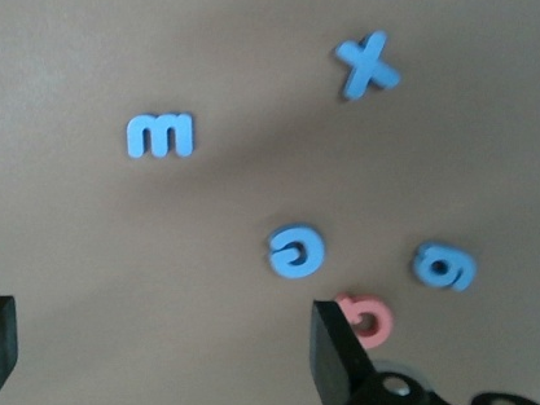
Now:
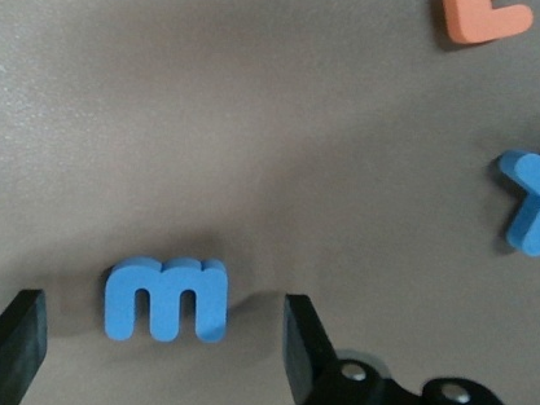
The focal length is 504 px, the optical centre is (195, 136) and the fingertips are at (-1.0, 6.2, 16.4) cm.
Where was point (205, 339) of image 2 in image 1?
[181, 156]
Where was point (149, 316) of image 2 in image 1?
[151, 143]
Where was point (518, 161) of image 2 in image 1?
[341, 46]
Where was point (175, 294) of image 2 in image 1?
[164, 131]
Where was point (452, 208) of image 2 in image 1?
[312, 78]
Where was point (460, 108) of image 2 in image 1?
[310, 21]
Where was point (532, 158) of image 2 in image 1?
[348, 44]
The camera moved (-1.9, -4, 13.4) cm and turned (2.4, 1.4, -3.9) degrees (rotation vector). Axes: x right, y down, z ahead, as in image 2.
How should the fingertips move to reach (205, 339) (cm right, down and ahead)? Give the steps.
In image 1: (181, 156)
Lens distortion: small
Without the rotation = (181, 156) rotated by (-2.4, -1.4, 3.9) degrees = (167, 176)
Parallax in y = 176 - 339 = -163 px
Pixels from centre = 176 - 136 = 40 px
Depth = (focal length * move down - pixels from centre * move ahead) / parallax = (504 * (-4) - 40 * 13.4) / (-163) = (-2016 - 536) / (-163) = -2552 / (-163) = 15.7 cm
Right of the camera = (x - centre x) * depth / focal length = (205 - 195) * 15.7 / 504 = 0.3 cm
Down from the camera = (y - centre y) * depth / focal length = (339 - 136) * 15.7 / 504 = 6.3 cm
Offset = (right, down, depth) - fingertips = (0.3, 6.3, 15.7) - (-1.0, 6.2, 16.4) = (1.3, 0.1, -0.7) cm
Between the fingers? yes
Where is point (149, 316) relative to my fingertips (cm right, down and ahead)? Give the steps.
In image 1: (151, 143)
Lens distortion: small
Without the rotation = (151, 143) rotated by (-2.4, -1.4, 3.9) degrees = (137, 161)
Parallax in y = 161 - 316 = -155 px
Pixels from centre = 161 - 136 = 25 px
Depth = (focal length * move down - pixels from centre * move ahead) / parallax = (504 * (-4) - 25 * 13.4) / (-155) = (-2016 - 335) / (-155) = -2351 / (-155) = 15.2 cm
Right of the camera = (x - centre x) * depth / focal length = (149 - 195) * 15.2 / 504 = -1.4 cm
Down from the camera = (y - centre y) * depth / focal length = (316 - 136) * 15.2 / 504 = 5.4 cm
Offset = (right, down, depth) - fingertips = (-1.4, 5.4, 15.2) - (-1.0, 6.2, 16.4) = (-0.4, -0.8, -1.2) cm
Between the fingers? yes
